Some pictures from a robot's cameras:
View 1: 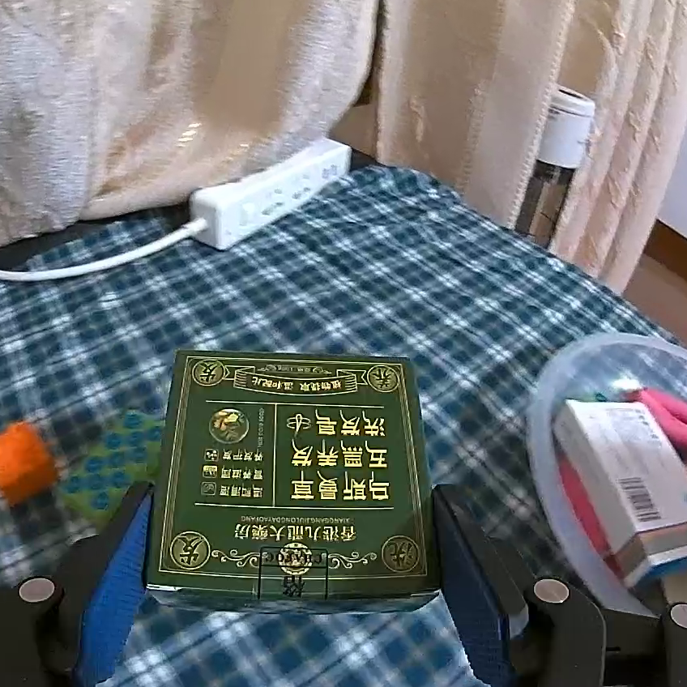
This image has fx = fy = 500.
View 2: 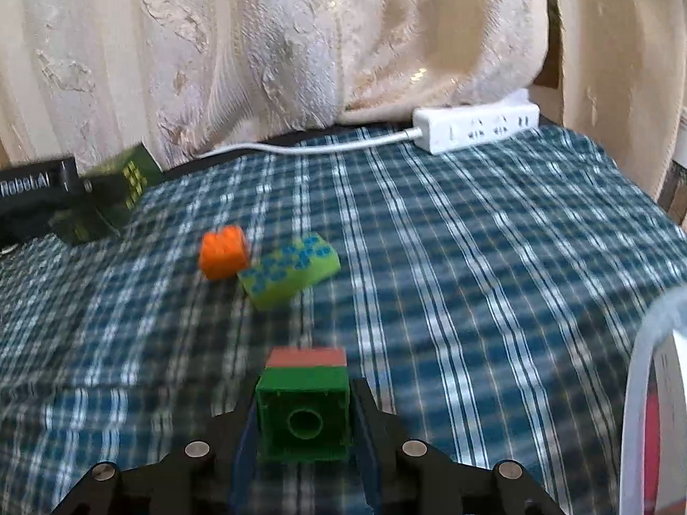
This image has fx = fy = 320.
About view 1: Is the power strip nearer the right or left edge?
left
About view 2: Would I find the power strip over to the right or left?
right
